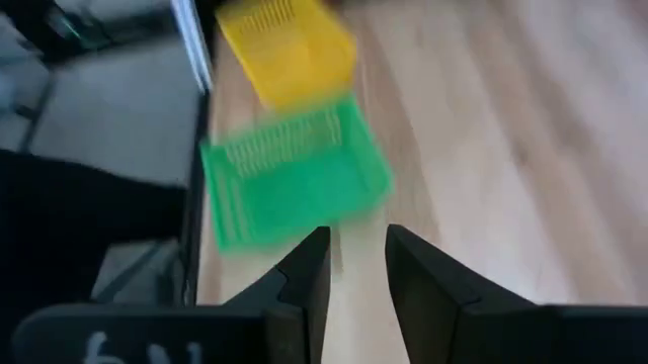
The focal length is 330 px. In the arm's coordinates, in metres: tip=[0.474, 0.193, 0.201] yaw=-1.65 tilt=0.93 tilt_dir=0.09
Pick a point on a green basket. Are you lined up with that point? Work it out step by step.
Green basket: pixel (295, 187)
Going straight down, the gripper lands at: (389, 325)
Offset right in the image ≈ -0.086 m
Offset up in the image ≈ 0.137 m
Image right, in the arm's axes = (cos(yaw), sin(yaw)) = (cos(-1.65), sin(-1.65)) = (-0.079, -0.997)
Image up, in the arm's axes = (-sin(yaw), cos(yaw)) = (0.997, -0.079)
Move = offset right × image right + offset up × image up = -0.086 × (-0.079, -0.997) + 0.137 × (0.997, -0.079) = (0.143, 0.075) m
New position = tip + move = (0.474, 0.193) + (0.143, 0.075) = (0.617, 0.268) m
Length of the move = √(0.143² + 0.075²) = 0.161 m
Lined up (within 0.02 m)? 0.161 ≥ 0.02, so no
